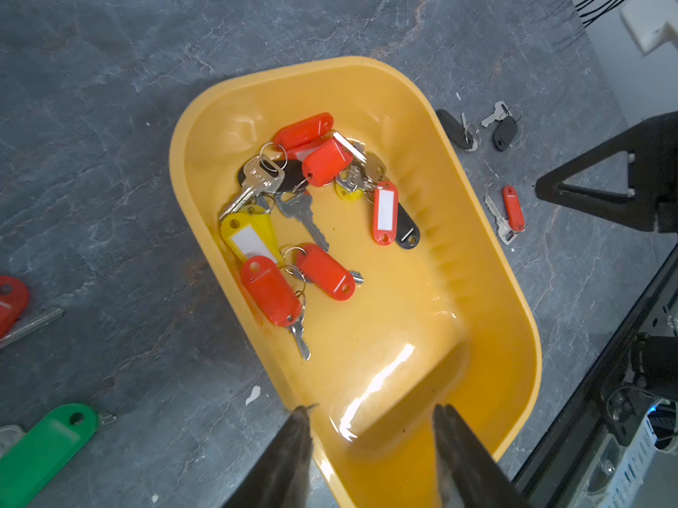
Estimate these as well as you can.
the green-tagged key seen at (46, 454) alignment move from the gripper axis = left by 15.8 cm, then down by 5.4 cm
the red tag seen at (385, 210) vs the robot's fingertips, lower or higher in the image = higher
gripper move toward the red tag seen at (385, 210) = right by 1.0 cm, then up by 1.6 cm, then forward by 15.7 cm
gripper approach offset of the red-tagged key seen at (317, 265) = 11.5 cm
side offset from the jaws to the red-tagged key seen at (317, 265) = left by 3.9 cm
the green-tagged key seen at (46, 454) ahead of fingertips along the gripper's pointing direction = 2.0 cm
